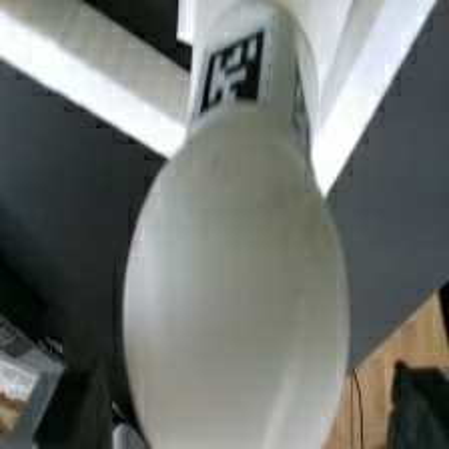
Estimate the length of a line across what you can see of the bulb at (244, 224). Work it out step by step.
Actual span ~ 4.7 cm
Endpoints: (137, 224), (333, 224)
Span in the image = 333 - 137 = 196 px
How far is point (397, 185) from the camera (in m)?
0.237
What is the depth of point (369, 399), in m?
1.861
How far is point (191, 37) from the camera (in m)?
0.189
